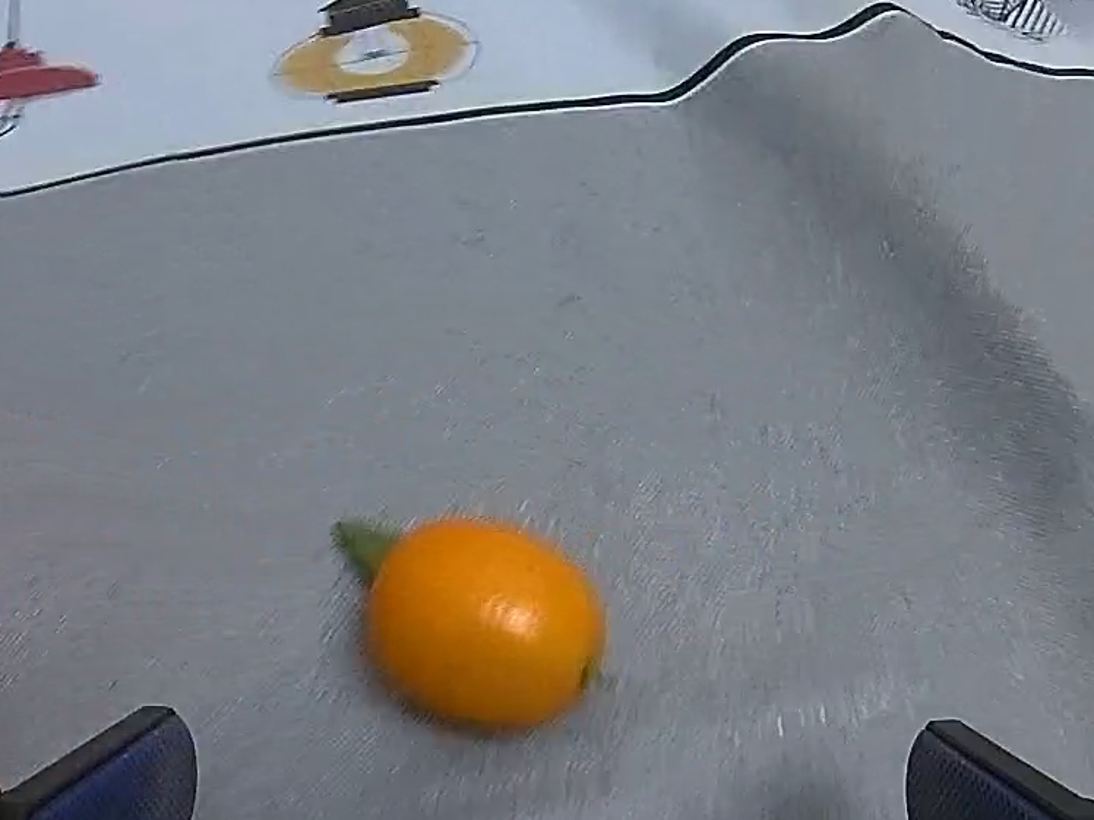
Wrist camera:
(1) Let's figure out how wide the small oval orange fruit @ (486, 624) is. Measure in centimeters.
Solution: About 4.1 cm.
